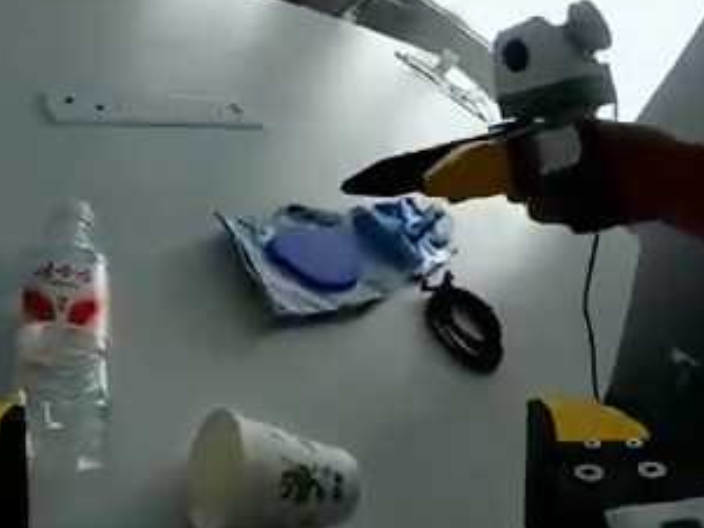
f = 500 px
The paper cup at pixel x=271, y=475 appears at a camera distance of twenty-three centimetres.
The 3D distance between the white power strip at pixel x=149, y=111 and the blue-and-white packet at pixel x=310, y=256 comes to twenty-four centimetres.
As the crow flies, the paper cup at pixel x=271, y=475 to point x=130, y=71 is fifty centimetres.
Along the camera's viewing axis, the white power strip at pixel x=149, y=111 is forty-nine centimetres out.
The distance from the camera to point x=252, y=247 is forty-two centimetres.
The blue-and-white packet at pixel x=310, y=256 sits forty-six centimetres from the camera.
